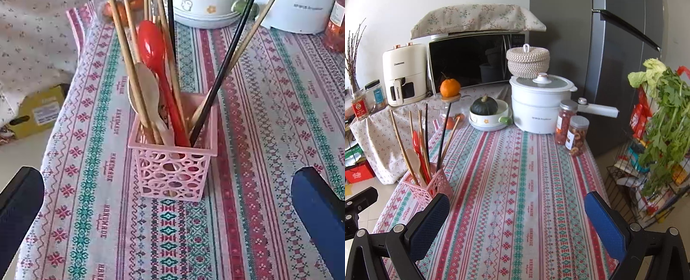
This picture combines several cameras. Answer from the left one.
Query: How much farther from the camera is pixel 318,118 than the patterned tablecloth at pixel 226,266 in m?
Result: 0.13 metres
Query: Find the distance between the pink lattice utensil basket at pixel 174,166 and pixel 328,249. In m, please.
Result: 0.21 metres
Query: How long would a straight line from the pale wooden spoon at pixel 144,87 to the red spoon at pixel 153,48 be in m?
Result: 0.04 metres
